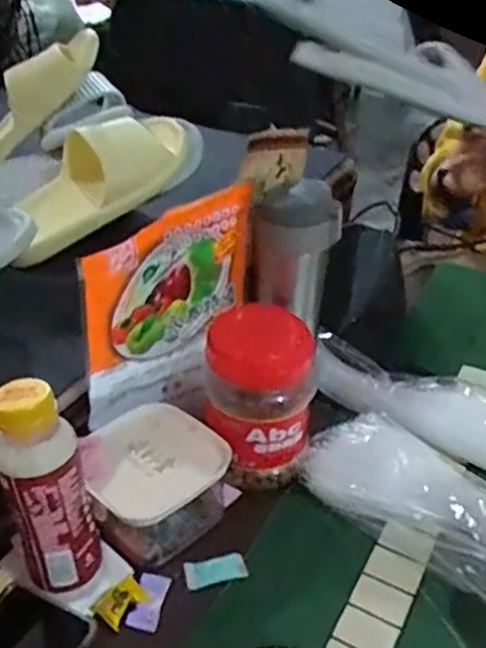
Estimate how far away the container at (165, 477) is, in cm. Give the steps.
Edges: (156, 403), (156, 569)
Actual span ≈ 13.7 cm
Span in pixels = 569 − 403 = 166 px
Focal length ≈ 680 px
Depth = focal length × actual span ÷ span in pixels = 680 × 13.7 ÷ 166 = 56.1 cm
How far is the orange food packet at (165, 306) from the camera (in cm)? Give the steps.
Edges: (194, 200), (194, 415)
Actual span ≈ 18.2 cm
Span in pixels = 415 − 200 = 215 px
Depth = focal length × actual span ÷ span in pixels = 680 × 18.2 ÷ 215 = 57.6 cm
